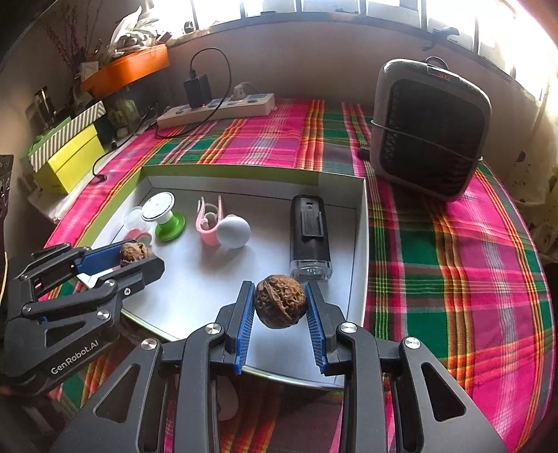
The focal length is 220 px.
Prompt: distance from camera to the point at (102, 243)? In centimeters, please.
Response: approx. 16.7 cm

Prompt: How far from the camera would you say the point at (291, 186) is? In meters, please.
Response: approx. 0.181 m

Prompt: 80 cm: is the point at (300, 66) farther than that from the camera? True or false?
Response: false

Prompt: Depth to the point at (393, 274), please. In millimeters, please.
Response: approx. 141 mm

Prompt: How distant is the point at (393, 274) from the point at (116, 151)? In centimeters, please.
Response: approx. 54.8 cm

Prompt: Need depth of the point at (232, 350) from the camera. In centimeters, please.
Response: approx. 7.0 cm

